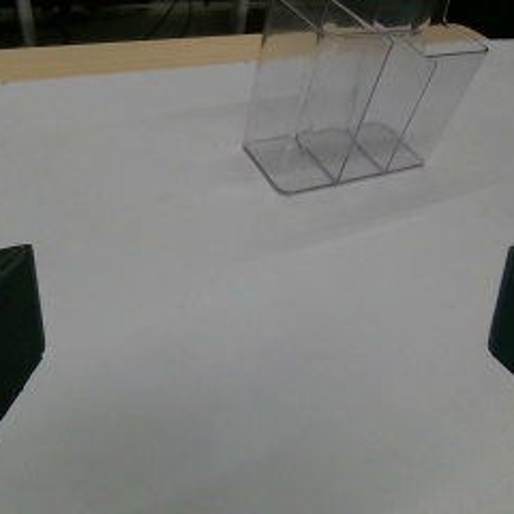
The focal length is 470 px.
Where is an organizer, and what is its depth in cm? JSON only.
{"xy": [367, 69], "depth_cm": 24.9}
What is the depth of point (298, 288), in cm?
24.5
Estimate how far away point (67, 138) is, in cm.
30.3
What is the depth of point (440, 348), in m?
0.232
